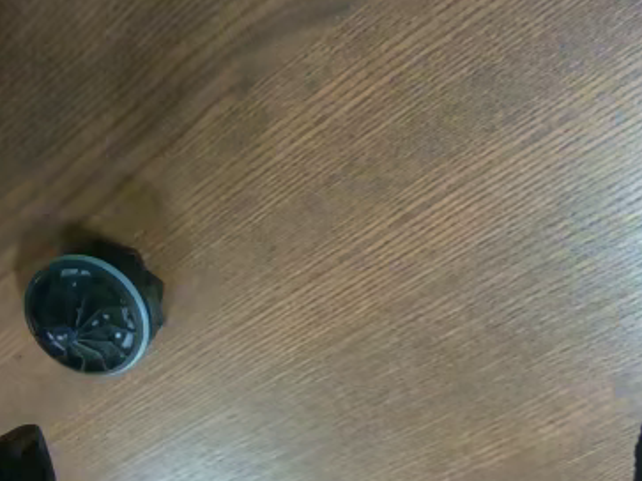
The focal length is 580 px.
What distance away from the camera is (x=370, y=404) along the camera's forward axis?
0.801 feet

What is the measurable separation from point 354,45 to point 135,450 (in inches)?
8.19

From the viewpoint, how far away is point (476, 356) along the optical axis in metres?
0.230

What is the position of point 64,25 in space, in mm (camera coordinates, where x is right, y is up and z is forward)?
(-96, 81, 217)

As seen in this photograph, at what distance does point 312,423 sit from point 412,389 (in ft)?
0.156

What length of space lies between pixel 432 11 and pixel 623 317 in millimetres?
134

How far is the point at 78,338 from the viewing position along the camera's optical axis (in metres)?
0.228

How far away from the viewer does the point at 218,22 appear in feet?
0.680

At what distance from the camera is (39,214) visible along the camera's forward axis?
242 millimetres

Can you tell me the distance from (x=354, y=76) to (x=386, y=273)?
0.075 m

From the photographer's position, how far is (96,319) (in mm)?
225

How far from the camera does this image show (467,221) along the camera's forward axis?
0.214 meters

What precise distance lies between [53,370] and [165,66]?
15.0 centimetres

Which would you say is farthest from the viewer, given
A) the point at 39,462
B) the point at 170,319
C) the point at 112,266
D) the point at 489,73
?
the point at 170,319

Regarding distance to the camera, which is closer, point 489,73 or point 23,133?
point 489,73

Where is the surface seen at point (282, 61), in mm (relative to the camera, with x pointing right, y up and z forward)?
(-14, 65, 208)

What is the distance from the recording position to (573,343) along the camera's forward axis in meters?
0.222

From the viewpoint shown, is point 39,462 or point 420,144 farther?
point 420,144

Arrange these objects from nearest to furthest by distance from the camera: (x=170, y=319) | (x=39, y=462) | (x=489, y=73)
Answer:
1. (x=39, y=462)
2. (x=489, y=73)
3. (x=170, y=319)

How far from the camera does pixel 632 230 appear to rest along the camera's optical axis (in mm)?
205

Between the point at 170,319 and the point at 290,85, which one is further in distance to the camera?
the point at 170,319

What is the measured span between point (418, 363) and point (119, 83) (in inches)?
6.35

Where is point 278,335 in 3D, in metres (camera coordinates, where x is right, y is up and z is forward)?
(-0.018, -0.040, 0.241)
